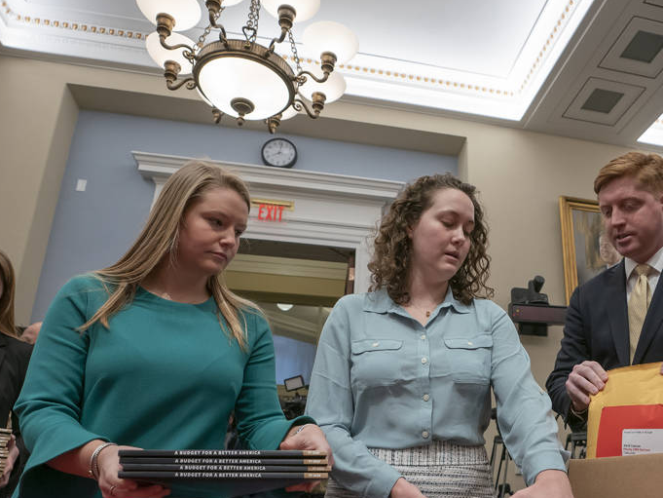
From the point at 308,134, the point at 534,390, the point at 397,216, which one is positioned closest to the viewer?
the point at 534,390

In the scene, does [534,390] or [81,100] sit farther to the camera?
[81,100]

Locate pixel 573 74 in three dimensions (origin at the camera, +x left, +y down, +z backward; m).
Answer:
(-1.89, -1.35, -4.44)

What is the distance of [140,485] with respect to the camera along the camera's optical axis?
2.26 feet

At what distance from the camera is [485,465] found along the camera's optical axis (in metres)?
1.18

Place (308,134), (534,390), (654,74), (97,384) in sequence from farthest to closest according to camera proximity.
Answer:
(308,134)
(654,74)
(534,390)
(97,384)

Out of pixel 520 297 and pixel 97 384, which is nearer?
pixel 97 384

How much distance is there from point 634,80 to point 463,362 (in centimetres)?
415

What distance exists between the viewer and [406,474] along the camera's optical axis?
43.7 inches

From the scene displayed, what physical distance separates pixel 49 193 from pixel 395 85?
10.1ft

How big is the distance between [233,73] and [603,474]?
107 inches

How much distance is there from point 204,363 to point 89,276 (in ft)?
0.95

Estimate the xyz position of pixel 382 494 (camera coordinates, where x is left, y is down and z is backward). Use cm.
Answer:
(-9, 45, -99)

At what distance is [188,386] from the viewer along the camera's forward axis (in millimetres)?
993

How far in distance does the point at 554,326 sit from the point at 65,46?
15.4 ft

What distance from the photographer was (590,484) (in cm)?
99

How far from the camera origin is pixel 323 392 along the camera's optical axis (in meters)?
1.23

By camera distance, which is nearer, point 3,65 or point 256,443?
point 256,443

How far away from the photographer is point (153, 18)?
2.98 meters

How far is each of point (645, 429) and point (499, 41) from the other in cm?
425

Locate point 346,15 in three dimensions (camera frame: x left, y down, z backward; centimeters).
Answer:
(-11, -185, -452)

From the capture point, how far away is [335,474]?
3.51 ft

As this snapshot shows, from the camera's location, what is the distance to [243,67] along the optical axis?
3.07 metres
